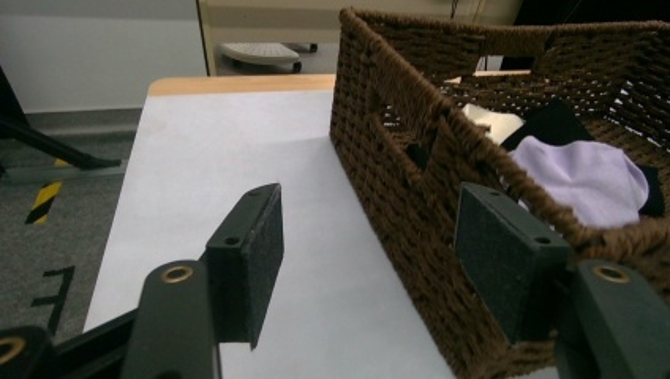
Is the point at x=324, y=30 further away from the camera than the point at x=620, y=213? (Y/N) Y
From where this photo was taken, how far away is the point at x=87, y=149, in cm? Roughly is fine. 127
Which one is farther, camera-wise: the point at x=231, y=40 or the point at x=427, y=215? point at x=231, y=40
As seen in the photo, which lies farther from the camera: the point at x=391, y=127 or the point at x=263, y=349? point at x=391, y=127
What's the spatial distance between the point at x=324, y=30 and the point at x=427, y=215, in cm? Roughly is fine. 144
